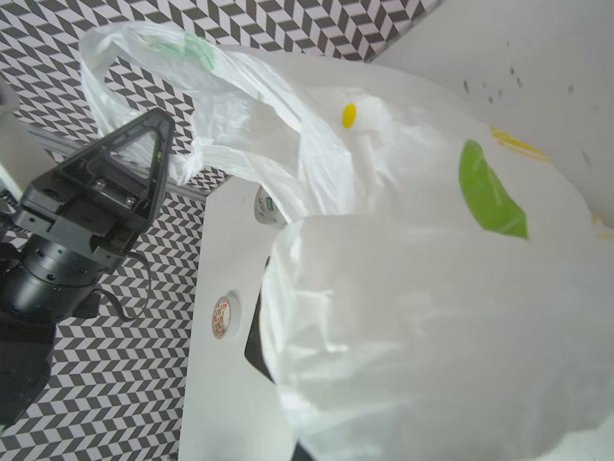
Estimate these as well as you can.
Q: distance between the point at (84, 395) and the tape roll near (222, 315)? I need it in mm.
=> Approximately 354 mm.
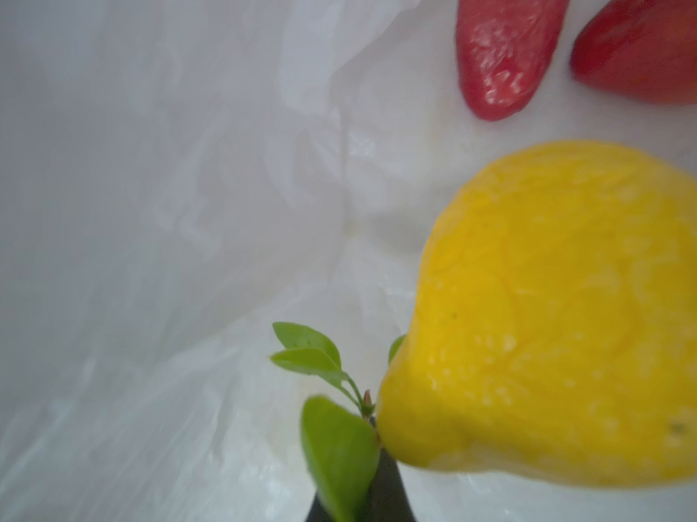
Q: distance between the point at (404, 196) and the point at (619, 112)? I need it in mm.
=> Approximately 109 mm.
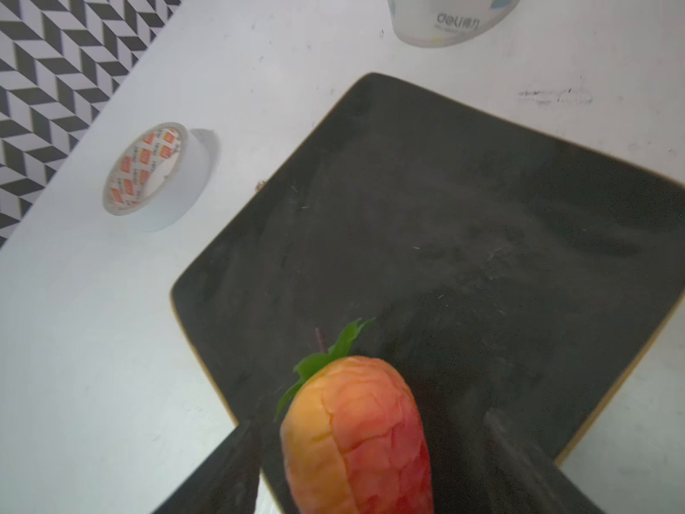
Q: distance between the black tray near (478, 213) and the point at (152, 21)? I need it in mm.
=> Approximately 565 mm.
